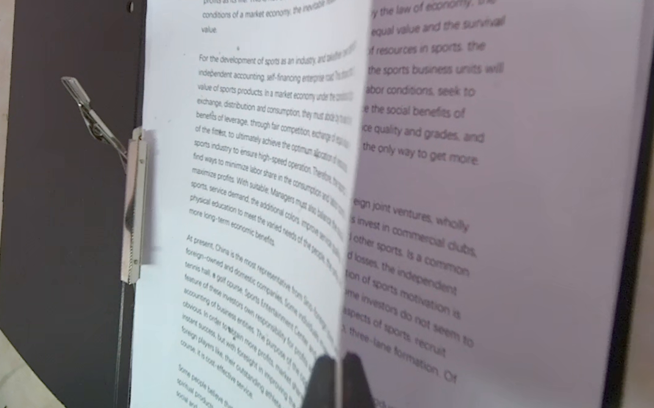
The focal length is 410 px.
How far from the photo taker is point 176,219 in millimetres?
219

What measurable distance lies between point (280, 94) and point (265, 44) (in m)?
0.02

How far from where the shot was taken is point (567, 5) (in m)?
0.10

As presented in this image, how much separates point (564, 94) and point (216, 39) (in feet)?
0.50

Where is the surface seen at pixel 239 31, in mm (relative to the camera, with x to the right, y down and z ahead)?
(-40, -75, 183)

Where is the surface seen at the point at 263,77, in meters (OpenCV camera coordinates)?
(-0.028, -0.053, 0.176)

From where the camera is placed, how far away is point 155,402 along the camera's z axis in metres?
0.24

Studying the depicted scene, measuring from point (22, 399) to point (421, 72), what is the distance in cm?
44.0

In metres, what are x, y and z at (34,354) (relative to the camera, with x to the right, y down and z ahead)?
(-0.240, 0.113, 0.359)

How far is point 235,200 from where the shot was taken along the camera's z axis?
0.19 m

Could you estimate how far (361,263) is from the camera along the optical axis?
15.2cm

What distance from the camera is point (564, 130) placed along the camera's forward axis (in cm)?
10.8

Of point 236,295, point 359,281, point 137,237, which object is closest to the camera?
point 359,281

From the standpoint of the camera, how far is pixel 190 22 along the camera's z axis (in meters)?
0.20

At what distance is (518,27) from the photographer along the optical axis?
0.11 metres

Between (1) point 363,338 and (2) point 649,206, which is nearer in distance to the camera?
(2) point 649,206

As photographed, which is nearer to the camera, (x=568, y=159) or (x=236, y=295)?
(x=568, y=159)

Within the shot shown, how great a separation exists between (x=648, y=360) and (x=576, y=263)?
2.7 cm

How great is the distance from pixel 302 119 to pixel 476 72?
71 mm

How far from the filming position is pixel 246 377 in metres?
0.20

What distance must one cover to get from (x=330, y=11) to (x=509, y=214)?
94 mm

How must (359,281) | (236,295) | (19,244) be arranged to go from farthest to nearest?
(19,244) → (236,295) → (359,281)

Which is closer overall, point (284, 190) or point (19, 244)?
point (284, 190)
